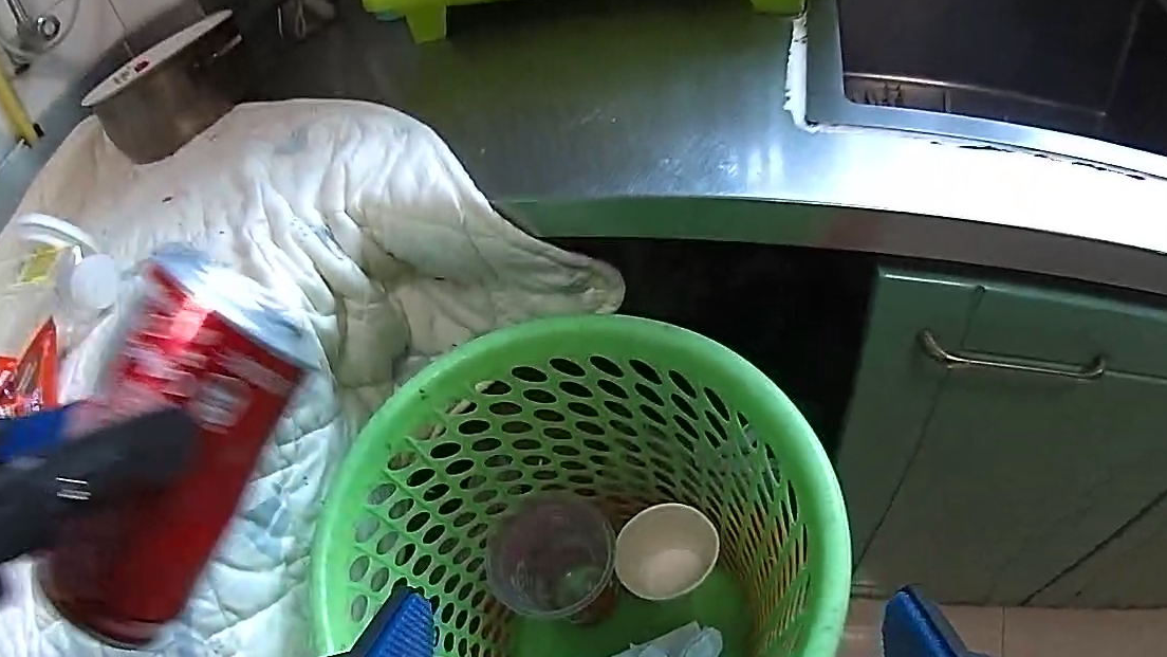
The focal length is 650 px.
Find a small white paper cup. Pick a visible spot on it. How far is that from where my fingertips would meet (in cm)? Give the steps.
Where the fingertips would meet: pixel (658, 600), depth ≈ 12.9 cm
Small white paper cup: pixel (667, 548), depth ≈ 42.4 cm
Ahead = object depth − fingertip depth = 42.4 − 12.9 = 29.5 cm
Right of the fingertips ≈ 0.9 cm
Down from the fingertips ≈ 4.7 cm
Distance = √(ahead² + right² + down²) = √(29.5² + 0.9² + 4.7²) = 29.9 cm
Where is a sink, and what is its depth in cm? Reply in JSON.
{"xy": [1058, 51], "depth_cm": 55.4}
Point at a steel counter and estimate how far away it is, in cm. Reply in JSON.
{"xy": [656, 146], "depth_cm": 34.2}
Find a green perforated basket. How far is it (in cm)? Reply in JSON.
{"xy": [762, 442], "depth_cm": 32.9}
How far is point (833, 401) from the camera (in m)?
0.480
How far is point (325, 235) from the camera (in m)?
0.345
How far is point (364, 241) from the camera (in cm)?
36.2
